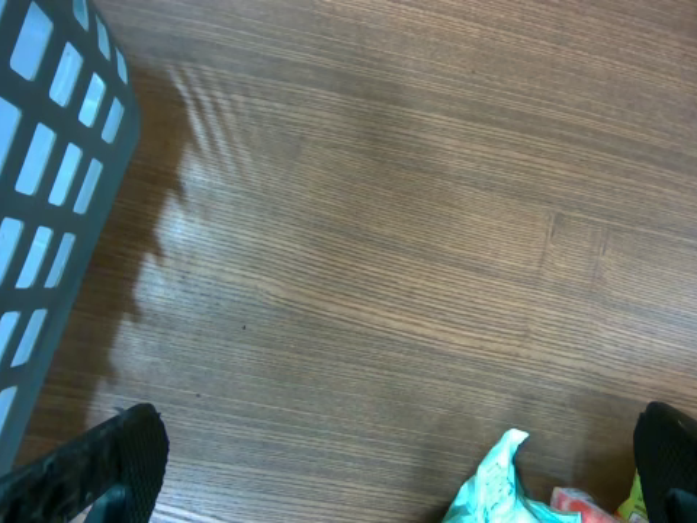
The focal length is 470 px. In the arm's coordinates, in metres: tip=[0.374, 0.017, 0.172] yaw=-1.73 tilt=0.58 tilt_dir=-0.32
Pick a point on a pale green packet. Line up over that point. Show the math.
Pale green packet: at (491, 500)
Going straight down, the gripper lands at: (368, 357)
Offset right in the picture ≈ 0.066 m
Offset up in the picture ≈ -0.073 m
Picture right, in the arm's axes = (cos(yaw), sin(yaw)) = (cos(-1.73), sin(-1.73)) = (-0.159, -0.987)
Picture up, in the arm's axes = (-sin(yaw), cos(yaw)) = (0.987, -0.159)
Move = offset right × picture right + offset up × picture up = 0.066 × (-0.159, -0.987) + (-0.073) × (0.987, -0.159) = (-0.083, -0.054) m
Goal = tip + move = (0.374, 0.017) + (-0.083, -0.054) = (0.291, -0.037) m
Length of the move = √((-0.083)² + (-0.054)²) = 0.099 m
Already lined up (within 0.02 m)? 0.099 ≥ 0.02, so no
